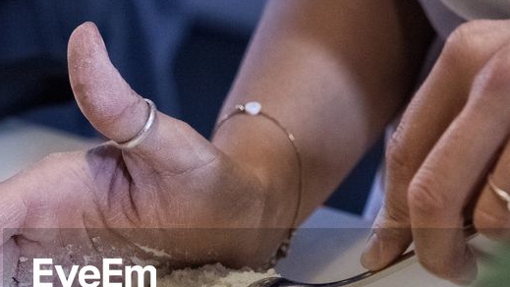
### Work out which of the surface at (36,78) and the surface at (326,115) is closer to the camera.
The surface at (326,115).

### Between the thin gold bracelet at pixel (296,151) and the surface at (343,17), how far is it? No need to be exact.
7 cm.

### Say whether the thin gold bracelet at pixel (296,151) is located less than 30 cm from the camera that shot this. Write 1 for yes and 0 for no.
0

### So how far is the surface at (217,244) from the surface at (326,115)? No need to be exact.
11 cm.

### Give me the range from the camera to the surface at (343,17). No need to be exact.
77 cm.

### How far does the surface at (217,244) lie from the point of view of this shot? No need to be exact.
68 cm.

